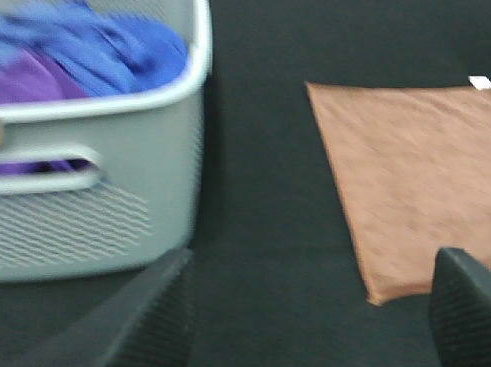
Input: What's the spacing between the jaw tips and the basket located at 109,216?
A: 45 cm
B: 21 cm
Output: B
